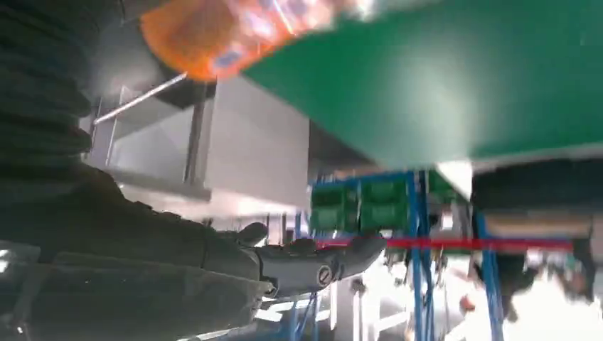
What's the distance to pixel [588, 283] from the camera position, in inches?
roughly 131.8 inches
